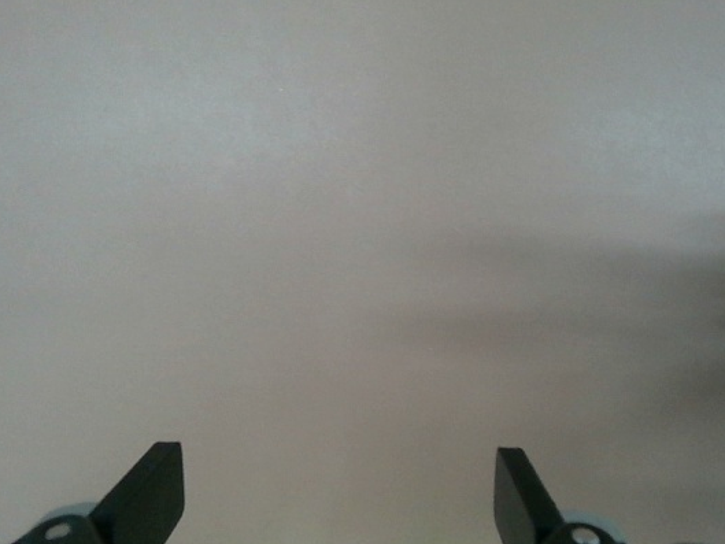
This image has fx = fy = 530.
Looking at this photo, what's the depth of the surface at (680,372)? Answer in m. A rough figure will do. Reply in plain English. About 0.64 m.
How much distance separates the camera from the surface at (191,376)? Answer in m. A rough figure will do. Reply in plain English. It's 0.66 m away.
What depth does the camera see the surface at (409,366) at? Answer in m. A rough figure will do. Reply in plain English. 0.65 m.
Please verify whether the lens is less than 1 m from the surface at (30,443). Yes.
